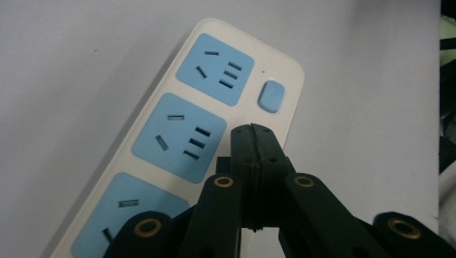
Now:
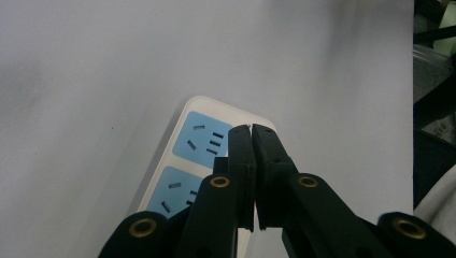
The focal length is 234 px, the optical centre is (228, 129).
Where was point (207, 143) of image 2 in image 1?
[220, 73]
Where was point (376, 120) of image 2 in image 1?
[402, 90]
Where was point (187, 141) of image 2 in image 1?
[196, 67]
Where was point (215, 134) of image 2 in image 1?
[232, 65]
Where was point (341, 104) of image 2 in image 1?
[366, 67]
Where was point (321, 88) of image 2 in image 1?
[345, 47]
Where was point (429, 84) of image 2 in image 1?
hidden
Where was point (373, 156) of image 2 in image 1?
[399, 127]
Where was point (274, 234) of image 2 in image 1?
hidden
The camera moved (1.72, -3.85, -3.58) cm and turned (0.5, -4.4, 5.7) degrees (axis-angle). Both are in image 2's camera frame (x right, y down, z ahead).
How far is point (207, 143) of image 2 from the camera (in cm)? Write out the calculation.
Match in image 1: (220, 73)
Lens distortion: small
Corrected for the turn = (220, 73) rotated by (-0.5, 4.4, -5.7) degrees = (233, 75)
Parallax in y = 75 - 143 = -68 px
Pixels from centre = 75 - 129 = -54 px
Depth = (focal length * move down - pixels from centre * move ahead) / parallax = (234 * (-3.85) - (-54) * (-3.58)) / (-68) = (-900.9 - 193.32) / (-68) = -1094.22 / (-68) = 16.1 cm
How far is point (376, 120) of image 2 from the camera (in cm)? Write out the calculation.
Match in image 1: (402, 90)
Lens distortion: small
Corrected for the turn = (402, 90) rotated by (-0.5, 4.4, -5.7) degrees = (426, 71)
Parallax in x = 426 - 376 = 50 px
Pixels from centre = 426 - 228 = 198 px
Depth = (focal length * move right - pixels from centre * move ahead) / parallax = (234 * 1.72 - 198 * (-3.58)) / 50 = (402.48 - (-708.84)) / 50 = 1111.32 / 50 = 22.2 cm
